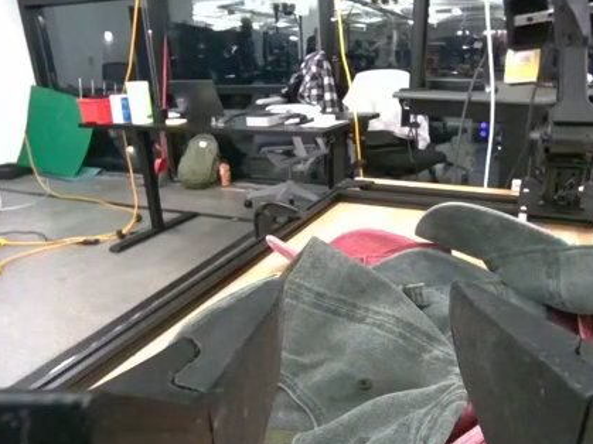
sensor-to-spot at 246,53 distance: 134 inches
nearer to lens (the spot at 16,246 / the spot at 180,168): the spot at 16,246
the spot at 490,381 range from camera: 3 inches
